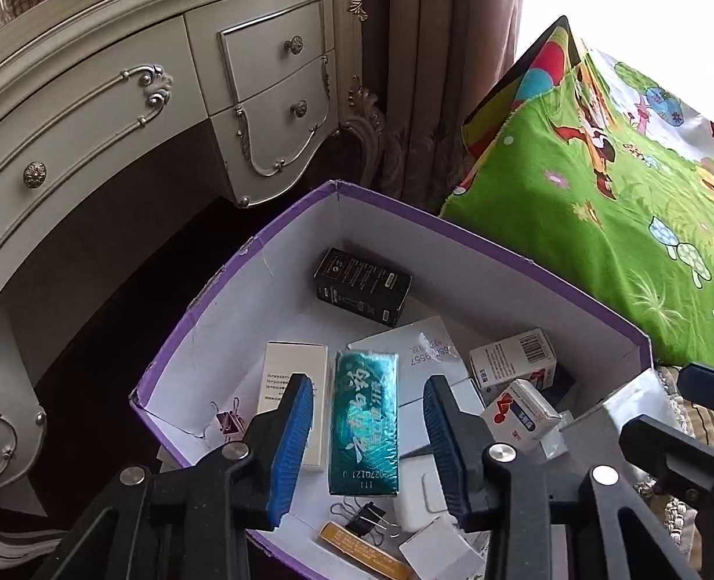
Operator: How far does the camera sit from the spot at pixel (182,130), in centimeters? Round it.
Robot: 37 cm
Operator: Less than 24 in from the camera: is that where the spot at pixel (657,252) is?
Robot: yes
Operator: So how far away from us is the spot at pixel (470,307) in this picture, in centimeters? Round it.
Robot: 32 cm
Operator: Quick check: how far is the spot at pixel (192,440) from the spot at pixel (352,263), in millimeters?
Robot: 216 mm
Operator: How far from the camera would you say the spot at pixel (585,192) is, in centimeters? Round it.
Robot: 27 cm
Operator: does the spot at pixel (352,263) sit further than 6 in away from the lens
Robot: yes
